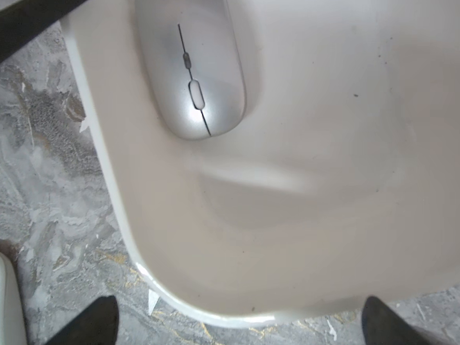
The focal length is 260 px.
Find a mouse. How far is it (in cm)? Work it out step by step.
Pixel: (190, 43)
Edges: (141, 54), (234, 32)
Span in the image = sqrt((234 - 141)^2 + (54 - 32)^2) = 96 px
True span ≈ 5.5 cm
Distance = focal length * true span / span in the image = 260 * 5.5 / 96 = 14.9 cm
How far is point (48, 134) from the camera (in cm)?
20.6
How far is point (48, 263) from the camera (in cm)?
21.0
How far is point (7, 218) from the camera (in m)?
0.217
